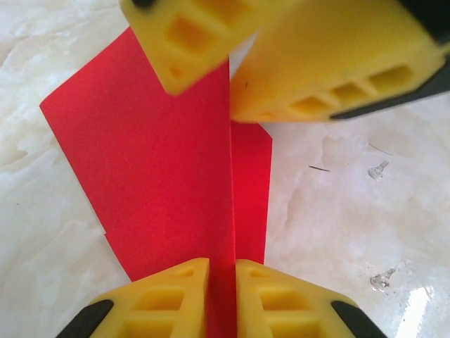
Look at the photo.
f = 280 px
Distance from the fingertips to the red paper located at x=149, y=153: 2.8 inches.
